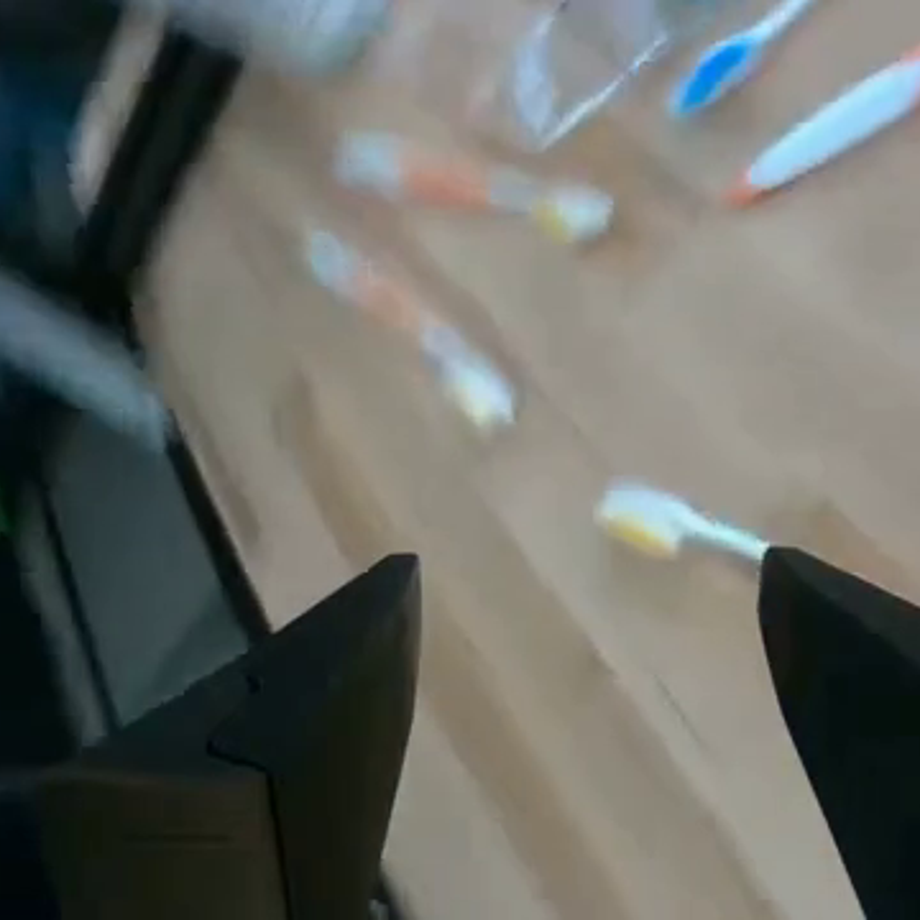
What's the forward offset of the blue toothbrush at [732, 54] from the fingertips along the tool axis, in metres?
0.187 metres
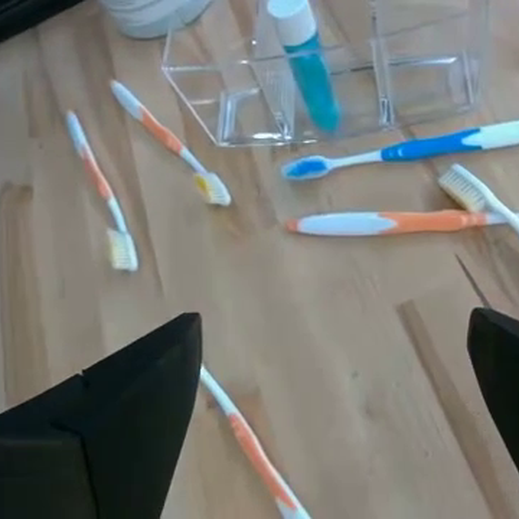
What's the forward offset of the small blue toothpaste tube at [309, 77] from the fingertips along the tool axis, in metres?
0.214 metres
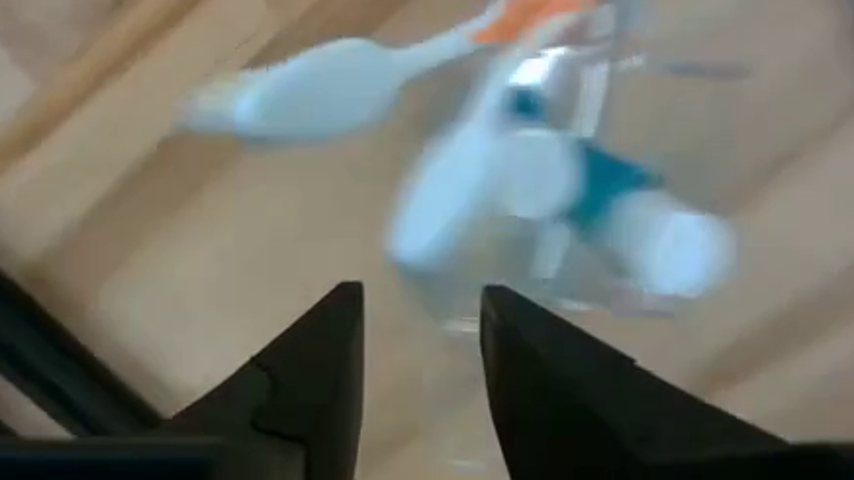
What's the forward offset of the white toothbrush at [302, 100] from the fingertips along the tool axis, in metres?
0.133 metres
